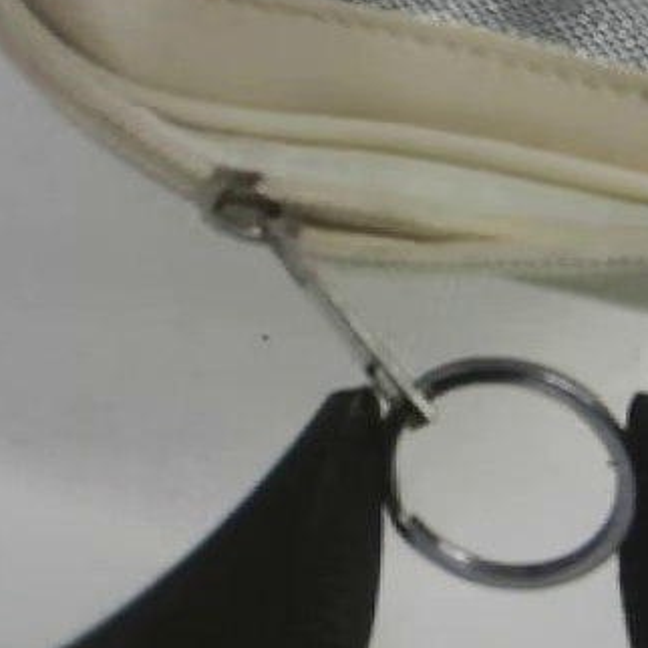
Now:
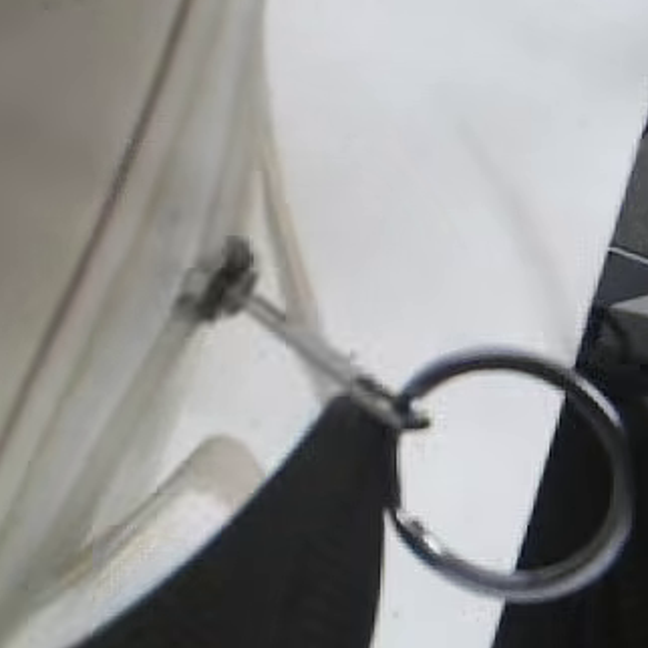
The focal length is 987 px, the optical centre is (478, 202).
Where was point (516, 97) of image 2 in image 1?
out of view
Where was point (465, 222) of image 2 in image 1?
out of view
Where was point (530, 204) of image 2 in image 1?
out of view
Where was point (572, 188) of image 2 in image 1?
out of view
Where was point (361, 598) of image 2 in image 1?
on the gripper
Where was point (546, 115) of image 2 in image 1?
out of view
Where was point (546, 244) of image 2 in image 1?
out of view
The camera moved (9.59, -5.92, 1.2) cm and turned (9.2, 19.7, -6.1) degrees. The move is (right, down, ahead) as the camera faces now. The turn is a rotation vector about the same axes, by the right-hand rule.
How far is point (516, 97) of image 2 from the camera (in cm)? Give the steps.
Same point in image 1: out of view, so can't triangulate
Depth ≈ 28.5 cm
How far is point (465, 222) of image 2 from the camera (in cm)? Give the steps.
Same point in image 1: out of view, so can't triangulate
Depth ≈ 27.5 cm
